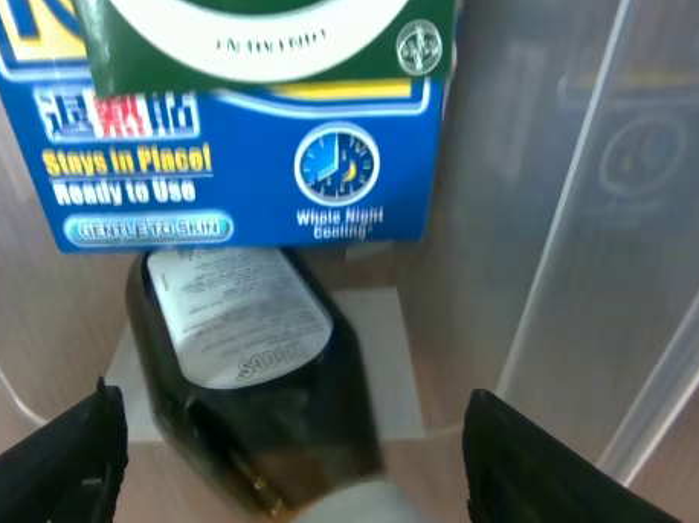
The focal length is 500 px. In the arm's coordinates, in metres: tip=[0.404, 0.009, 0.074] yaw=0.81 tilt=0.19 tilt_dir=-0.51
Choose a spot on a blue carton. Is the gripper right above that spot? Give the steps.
Blue carton: pixel (290, 163)
Going straight down, the gripper lands at: (285, 252)
Error right in the picture ≈ 0.001 m
Error up in the picture ≈ 0.029 m
Picture right, in the arm's axes = (cos(yaw), sin(yaw)) = (cos(0.81), sin(0.81)) = (0.689, 0.724)
Picture up, in the arm's axes = (-sin(yaw), cos(yaw)) = (-0.724, 0.689)
Move = error right × picture right + error up × picture up = 0.001 × (0.689, 0.724) + 0.029 × (-0.724, 0.689) = (-0.020, 0.021) m
Goal = tip + move = (0.404, 0.009) + (-0.020, 0.021) = (0.384, 0.030) m
Length of the move = √((-0.020)² + 0.021²) = 0.029 m
Lined up (within 0.02 m)? 0.029 ≥ 0.02, so no
